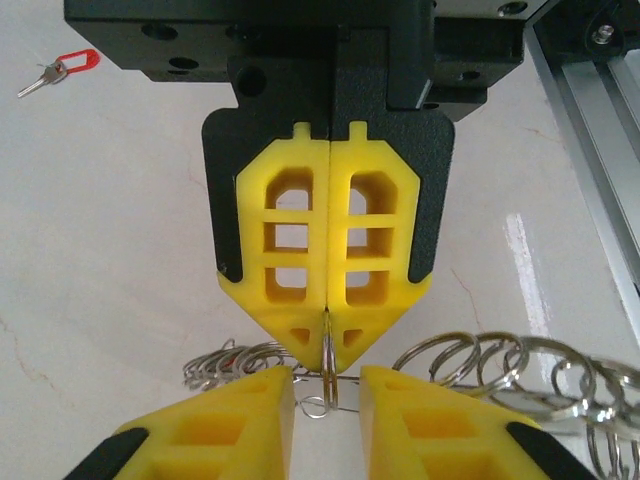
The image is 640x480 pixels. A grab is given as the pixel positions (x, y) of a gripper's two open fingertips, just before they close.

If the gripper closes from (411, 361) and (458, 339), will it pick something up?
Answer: No

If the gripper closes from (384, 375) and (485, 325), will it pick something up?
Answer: Yes

